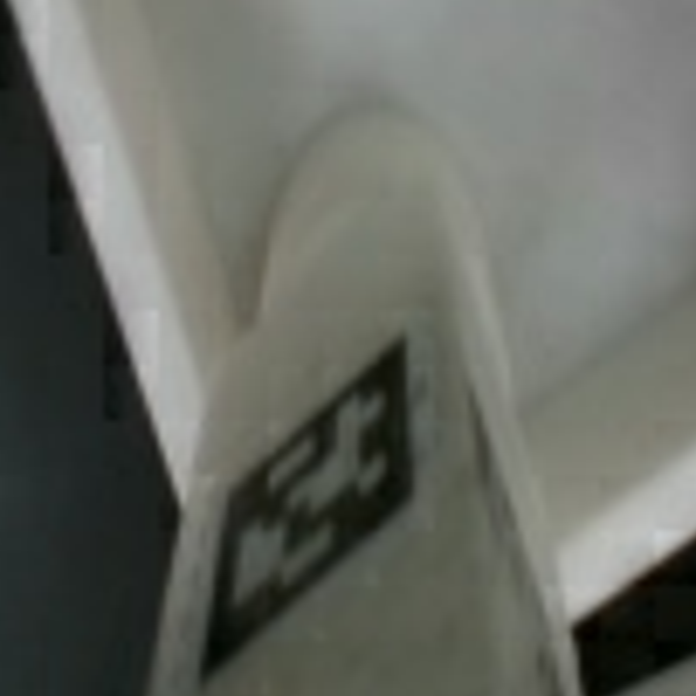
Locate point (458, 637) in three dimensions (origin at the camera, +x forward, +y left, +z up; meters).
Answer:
(0.071, -0.007, -0.011)

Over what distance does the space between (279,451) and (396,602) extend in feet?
0.098

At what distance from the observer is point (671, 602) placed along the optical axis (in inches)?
6.83

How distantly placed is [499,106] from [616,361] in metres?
0.028

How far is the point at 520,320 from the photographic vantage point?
0.161m

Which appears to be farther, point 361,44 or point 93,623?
point 93,623

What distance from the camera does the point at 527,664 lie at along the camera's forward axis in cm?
7.3

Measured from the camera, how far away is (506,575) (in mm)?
77

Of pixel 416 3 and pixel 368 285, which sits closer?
pixel 368 285

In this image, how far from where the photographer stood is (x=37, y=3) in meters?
0.123

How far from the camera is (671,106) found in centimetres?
15.5

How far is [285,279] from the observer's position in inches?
5.39

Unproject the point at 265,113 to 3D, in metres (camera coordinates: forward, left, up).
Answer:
(0.154, 0.012, 0.019)

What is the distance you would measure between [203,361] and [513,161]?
0.049 m

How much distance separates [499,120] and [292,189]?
3.0 cm

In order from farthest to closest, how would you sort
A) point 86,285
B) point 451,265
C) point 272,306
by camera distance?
point 86,285, point 272,306, point 451,265

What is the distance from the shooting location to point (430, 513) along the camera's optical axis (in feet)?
0.271

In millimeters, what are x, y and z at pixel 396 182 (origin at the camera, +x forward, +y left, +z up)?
(142, -6, 12)

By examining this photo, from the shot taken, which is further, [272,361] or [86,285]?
[86,285]

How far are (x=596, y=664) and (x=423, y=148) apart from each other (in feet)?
0.193

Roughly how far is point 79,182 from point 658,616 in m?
0.100

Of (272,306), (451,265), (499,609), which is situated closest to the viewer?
(499,609)

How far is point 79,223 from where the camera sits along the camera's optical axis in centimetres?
16.0
